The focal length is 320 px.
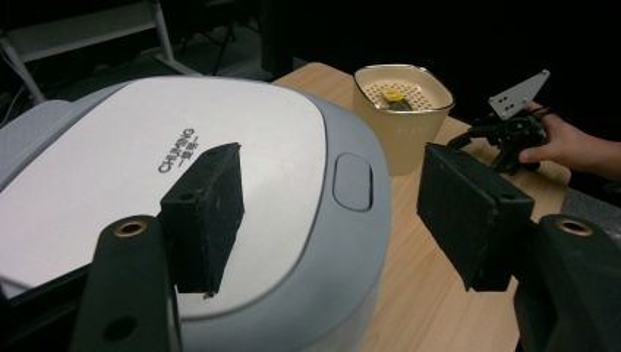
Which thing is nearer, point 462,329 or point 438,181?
point 438,181

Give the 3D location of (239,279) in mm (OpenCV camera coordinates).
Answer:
(-28, 41, 125)

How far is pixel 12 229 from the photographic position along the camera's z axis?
0.446 feet

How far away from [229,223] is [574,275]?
0.08m

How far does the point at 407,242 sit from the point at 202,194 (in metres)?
0.41

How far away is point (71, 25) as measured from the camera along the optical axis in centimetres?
169.4

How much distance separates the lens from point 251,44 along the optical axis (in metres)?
2.45

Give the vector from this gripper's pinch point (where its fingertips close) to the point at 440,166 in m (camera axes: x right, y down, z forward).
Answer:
(0.029, -0.005, -0.017)

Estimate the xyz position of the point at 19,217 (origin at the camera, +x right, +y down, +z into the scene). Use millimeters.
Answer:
(-128, 18, 139)

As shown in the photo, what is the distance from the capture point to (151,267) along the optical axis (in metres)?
0.06

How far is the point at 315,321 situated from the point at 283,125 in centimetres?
11.7

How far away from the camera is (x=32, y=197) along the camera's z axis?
0.14 m

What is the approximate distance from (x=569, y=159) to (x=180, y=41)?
2552 mm

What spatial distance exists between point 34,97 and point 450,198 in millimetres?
2172

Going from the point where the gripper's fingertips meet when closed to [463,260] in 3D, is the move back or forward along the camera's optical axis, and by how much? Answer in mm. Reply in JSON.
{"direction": "back", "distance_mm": 27}

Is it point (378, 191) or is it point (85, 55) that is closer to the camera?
point (378, 191)

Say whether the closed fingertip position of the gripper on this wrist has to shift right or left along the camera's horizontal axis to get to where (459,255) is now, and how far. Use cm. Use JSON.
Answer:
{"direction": "right", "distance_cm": 3.1}

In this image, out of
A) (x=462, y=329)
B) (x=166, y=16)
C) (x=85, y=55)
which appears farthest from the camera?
(x=166, y=16)

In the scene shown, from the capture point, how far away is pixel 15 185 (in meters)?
0.15

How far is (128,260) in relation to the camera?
0.06 m

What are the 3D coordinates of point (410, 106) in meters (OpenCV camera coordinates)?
(0.156, -0.109, 0.494)

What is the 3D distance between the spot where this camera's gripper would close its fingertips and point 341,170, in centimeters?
6.0

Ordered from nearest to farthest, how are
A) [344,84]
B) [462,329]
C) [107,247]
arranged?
[107,247]
[462,329]
[344,84]

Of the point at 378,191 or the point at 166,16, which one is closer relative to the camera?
the point at 378,191

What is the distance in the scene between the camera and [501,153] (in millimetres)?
499

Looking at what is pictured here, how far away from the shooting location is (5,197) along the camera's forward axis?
0.14 metres
